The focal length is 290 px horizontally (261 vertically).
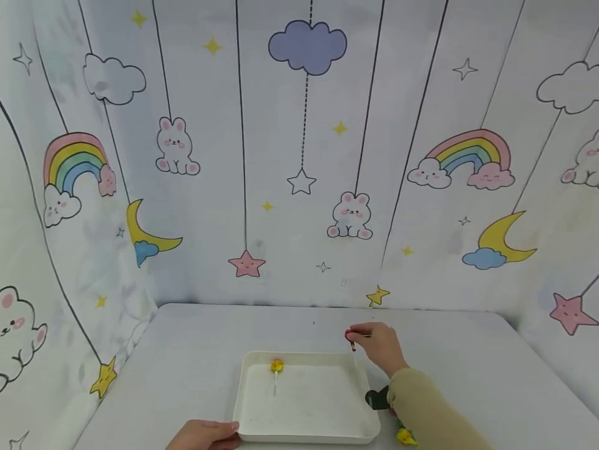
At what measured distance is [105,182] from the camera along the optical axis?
1.855ft

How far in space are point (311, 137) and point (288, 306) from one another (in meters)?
0.538

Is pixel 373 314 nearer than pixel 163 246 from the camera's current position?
No

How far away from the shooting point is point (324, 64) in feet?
1.853

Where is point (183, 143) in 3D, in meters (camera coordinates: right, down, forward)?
(-0.257, -0.201, 0.641)

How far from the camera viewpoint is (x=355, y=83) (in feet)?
1.892

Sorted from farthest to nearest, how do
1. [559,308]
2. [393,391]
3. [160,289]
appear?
[160,289] > [559,308] > [393,391]

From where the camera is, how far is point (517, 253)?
0.803 m

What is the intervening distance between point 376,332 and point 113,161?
0.672m

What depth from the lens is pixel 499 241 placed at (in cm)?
78.2

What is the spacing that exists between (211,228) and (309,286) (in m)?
0.333

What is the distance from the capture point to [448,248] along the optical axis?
2.604 feet

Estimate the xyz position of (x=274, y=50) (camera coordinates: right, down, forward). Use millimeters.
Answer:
(-48, -367, 555)

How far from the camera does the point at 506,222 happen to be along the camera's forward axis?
750 mm

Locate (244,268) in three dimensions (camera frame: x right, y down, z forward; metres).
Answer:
(-0.156, 0.134, 0.815)

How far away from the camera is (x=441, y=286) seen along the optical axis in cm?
85.4

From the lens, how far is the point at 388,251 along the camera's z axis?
0.797 meters

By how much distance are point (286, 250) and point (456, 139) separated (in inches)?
18.91

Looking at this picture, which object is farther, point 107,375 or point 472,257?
point 472,257

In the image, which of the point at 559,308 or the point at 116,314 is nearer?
the point at 116,314

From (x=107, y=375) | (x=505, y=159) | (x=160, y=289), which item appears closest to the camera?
(x=107, y=375)

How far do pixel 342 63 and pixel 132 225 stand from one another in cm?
62.0

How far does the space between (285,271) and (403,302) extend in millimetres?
371
